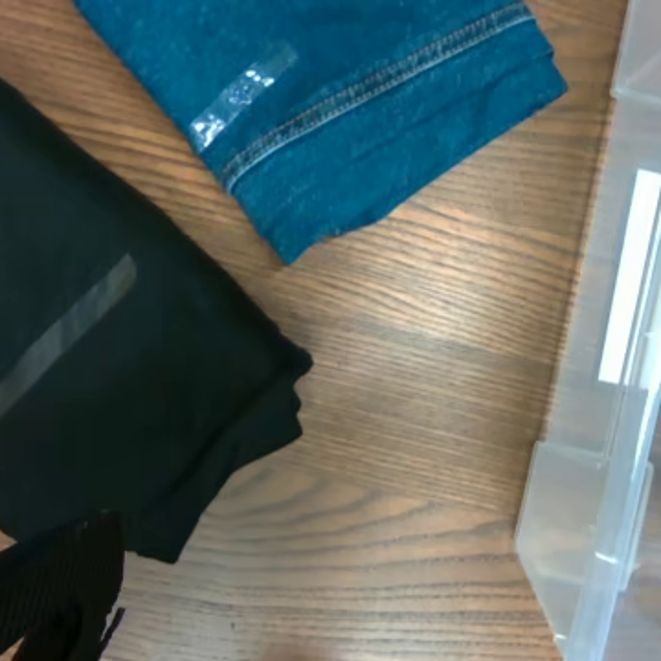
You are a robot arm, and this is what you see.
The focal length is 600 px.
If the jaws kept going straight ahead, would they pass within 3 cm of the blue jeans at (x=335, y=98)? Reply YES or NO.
NO
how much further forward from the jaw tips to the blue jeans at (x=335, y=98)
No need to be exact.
24 cm
